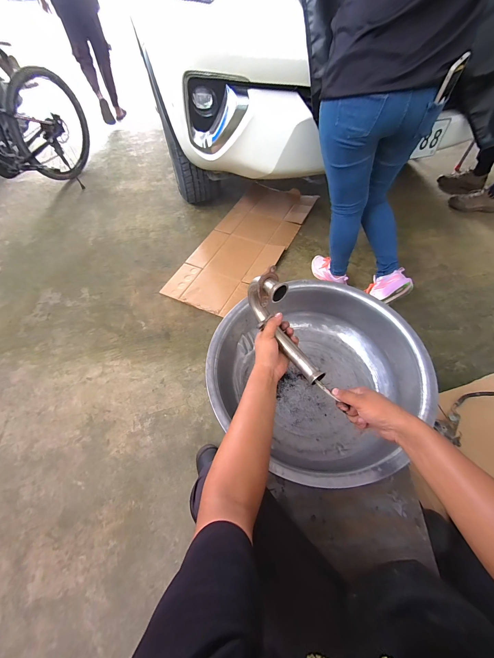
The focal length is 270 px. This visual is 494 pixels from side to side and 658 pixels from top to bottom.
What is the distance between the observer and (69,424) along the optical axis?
1076 mm

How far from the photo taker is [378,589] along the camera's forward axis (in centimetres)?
40.3

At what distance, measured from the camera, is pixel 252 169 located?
1.15 meters

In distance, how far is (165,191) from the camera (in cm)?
194.1

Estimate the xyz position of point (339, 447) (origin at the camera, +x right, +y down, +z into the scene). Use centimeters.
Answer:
(22.5, 28.7, 64.3)

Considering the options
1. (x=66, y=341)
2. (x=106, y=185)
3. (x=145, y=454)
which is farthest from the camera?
(x=106, y=185)

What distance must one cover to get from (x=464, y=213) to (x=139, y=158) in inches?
97.54

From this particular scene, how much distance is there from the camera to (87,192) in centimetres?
204.3

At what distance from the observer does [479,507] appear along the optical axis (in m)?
0.34

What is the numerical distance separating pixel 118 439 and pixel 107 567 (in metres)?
0.38

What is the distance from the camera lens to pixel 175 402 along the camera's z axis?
3.616ft

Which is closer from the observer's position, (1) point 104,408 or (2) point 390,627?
(2) point 390,627

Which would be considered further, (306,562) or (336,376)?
(336,376)

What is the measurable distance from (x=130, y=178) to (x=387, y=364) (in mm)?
2302

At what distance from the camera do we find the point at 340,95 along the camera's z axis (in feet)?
2.43

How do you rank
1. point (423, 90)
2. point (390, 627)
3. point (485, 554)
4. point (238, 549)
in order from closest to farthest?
point (238, 549), point (485, 554), point (390, 627), point (423, 90)

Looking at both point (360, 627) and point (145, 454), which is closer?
point (360, 627)

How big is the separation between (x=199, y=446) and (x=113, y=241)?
1.38 meters

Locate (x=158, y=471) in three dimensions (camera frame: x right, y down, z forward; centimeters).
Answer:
(-32.2, 51.9, 96.4)

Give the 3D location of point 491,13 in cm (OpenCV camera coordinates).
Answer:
(81.7, -105.4, 88.6)

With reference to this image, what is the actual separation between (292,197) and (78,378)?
172.0cm

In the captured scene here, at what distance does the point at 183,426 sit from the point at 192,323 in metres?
0.50

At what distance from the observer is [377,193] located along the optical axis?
107.3cm
